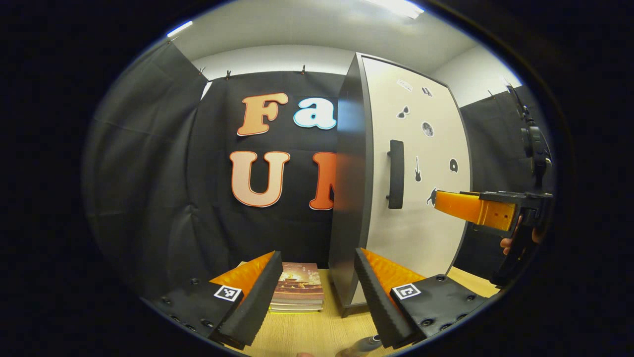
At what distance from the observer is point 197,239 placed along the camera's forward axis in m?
0.66

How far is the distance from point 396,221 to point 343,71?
3.764 feet

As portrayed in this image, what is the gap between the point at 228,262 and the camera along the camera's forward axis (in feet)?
2.37

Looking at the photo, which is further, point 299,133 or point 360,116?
point 299,133

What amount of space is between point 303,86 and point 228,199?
0.86 metres

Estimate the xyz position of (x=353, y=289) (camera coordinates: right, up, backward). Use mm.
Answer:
(93, -294, -289)

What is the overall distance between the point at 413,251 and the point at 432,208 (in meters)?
0.12

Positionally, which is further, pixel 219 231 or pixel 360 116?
pixel 219 231

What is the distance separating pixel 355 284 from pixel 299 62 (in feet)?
4.51

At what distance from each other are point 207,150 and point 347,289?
3.100 feet

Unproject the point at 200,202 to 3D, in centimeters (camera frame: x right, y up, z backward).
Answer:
(-61.8, -12.8, -68.9)

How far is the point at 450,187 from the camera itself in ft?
1.01

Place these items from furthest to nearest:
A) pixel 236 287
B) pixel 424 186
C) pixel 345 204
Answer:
pixel 345 204, pixel 424 186, pixel 236 287

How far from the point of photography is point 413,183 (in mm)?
295

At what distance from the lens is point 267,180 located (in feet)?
2.44

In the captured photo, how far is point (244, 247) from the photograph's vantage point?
72.1 centimetres

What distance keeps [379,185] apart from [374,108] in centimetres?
19.0

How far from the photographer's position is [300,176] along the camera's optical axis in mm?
750

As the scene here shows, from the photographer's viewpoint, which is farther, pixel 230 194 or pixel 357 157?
pixel 230 194

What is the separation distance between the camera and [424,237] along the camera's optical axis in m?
0.30

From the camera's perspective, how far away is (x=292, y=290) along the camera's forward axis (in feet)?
1.24

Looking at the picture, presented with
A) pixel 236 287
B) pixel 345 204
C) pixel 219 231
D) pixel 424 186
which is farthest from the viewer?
pixel 219 231

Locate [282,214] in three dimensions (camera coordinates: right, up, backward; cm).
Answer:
(-15.6, -18.0, -72.9)
